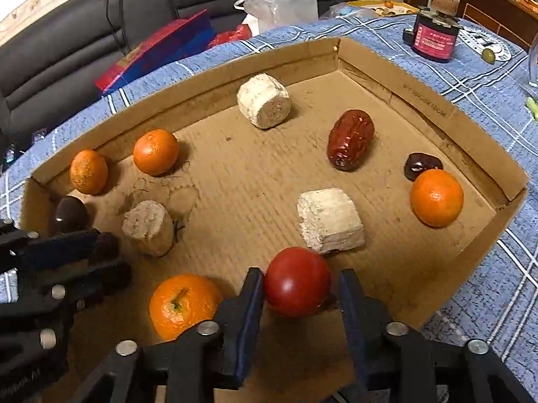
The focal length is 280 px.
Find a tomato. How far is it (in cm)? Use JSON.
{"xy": [297, 282], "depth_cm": 10.8}
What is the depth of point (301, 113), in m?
0.206
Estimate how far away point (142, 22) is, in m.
0.678
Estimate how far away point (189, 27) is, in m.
0.533
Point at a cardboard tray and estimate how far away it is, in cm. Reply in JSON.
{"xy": [234, 187], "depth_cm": 16.6}
